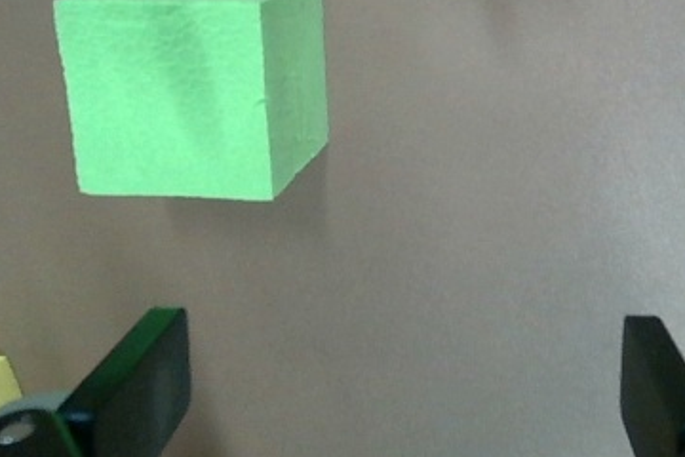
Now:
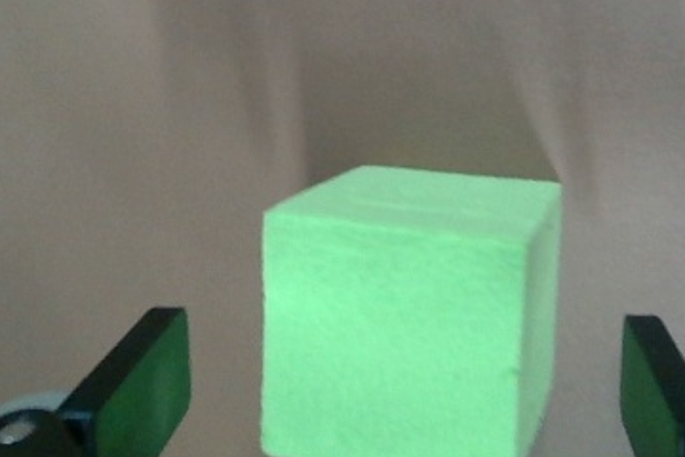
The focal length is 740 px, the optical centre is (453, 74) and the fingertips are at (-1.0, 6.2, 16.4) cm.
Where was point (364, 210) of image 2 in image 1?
out of view
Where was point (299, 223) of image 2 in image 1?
[83, 5]
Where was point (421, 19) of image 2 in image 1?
out of view
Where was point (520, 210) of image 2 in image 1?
out of view
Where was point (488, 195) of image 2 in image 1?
out of view
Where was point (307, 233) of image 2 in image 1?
[90, 12]
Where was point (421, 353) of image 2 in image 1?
[192, 96]
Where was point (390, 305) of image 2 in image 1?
[163, 62]
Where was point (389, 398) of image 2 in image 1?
[172, 134]
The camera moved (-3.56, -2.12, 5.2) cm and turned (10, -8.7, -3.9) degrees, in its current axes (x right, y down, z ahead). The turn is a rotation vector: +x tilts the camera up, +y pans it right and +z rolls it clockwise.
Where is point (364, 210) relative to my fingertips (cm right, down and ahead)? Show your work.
Same point in image 1: out of view, so can't triangulate
Estimated depth ≈ 17.1 cm
Right of the camera = (x − centre x) × depth / focal length = (364 − 453) × 17.1 / 740 = -2.1 cm
Down from the camera = (y − centre y) × depth / focal length = (210 − 74) × 17.1 / 740 = 3.1 cm
Offset = (right, down, depth) − fingertips = (-2.1, 3.1, 17.1) − (-1.0, 6.2, 16.4) = (-1.1, -3.1, 0.7) cm
Between the fingers? no
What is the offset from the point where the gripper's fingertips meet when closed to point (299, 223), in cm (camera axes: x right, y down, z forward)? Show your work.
Same point in image 1: (83, 5)
Lens distortion: small
With the camera's turn undone = (83, 5) rotated by (-10, 8.7, 3.9) degrees = (216, 115)
Shift in y = 115 − 223 = -108 px
Pixels from centre = 115 − 74 = 41 px
Depth = (focal length × move down − pixels from centre × move ahead) / shift = (740 × (-2.12) − 41 × 5.2) / (-108) = (-1568.8 − 213.2) / (-108) = -1782 / (-108) = 16.5 cm
Right of the camera = (x − centre x) × depth / focal length = (299 − 453) × 16.5 / 740 = -3.4 cm
Down from the camera = (y − centre y) × depth / focal length = (223 − 74) × 16.5 / 740 = 3.3 cm
Offset = (right, down, depth) − fingertips = (-3.4, 3.3, 16.5) − (-1.0, 6.2, 16.4) = (-2.4, -2.9, 0.1) cm
Between the fingers? no
